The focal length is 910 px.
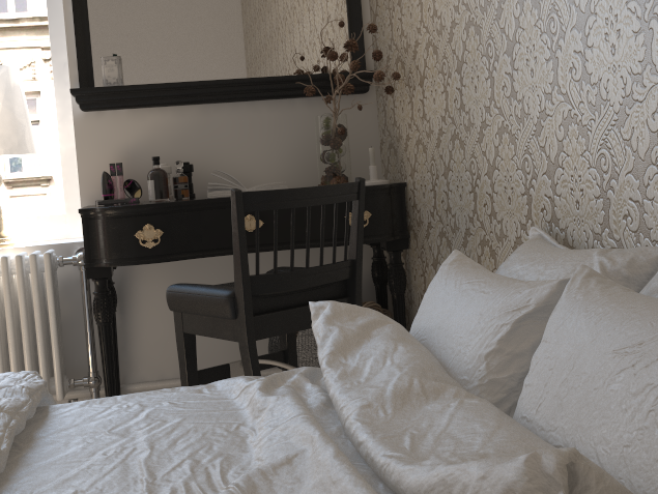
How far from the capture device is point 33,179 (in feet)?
11.5

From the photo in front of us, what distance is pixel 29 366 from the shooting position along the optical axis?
3155mm

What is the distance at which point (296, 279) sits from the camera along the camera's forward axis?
2495 millimetres

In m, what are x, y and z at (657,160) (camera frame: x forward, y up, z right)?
(1.54, 0.15, 0.55)

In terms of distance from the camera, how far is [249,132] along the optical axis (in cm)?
339

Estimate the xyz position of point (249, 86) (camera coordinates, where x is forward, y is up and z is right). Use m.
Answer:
(3.33, 0.59, -0.29)

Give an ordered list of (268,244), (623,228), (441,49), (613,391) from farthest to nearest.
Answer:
1. (268,244)
2. (441,49)
3. (623,228)
4. (613,391)

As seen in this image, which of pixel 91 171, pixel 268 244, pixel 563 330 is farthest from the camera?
pixel 91 171

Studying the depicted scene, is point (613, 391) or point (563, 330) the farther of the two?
point (563, 330)

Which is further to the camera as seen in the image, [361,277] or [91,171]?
[91,171]

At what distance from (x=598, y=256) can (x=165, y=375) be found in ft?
7.19

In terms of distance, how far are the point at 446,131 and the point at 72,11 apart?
1.48 metres

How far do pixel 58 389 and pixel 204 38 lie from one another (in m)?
1.36

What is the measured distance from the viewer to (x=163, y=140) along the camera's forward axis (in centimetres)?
334

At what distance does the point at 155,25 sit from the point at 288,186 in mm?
766

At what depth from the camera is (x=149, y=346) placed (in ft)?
11.1

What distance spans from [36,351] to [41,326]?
20 centimetres

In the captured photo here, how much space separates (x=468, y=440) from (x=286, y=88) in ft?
7.87

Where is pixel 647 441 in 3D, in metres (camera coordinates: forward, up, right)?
(0.96, -0.20, 0.33)

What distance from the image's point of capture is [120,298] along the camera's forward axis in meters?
3.35

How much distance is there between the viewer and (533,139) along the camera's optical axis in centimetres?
205

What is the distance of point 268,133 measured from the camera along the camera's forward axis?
3404 mm

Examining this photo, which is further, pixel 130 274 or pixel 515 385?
pixel 130 274
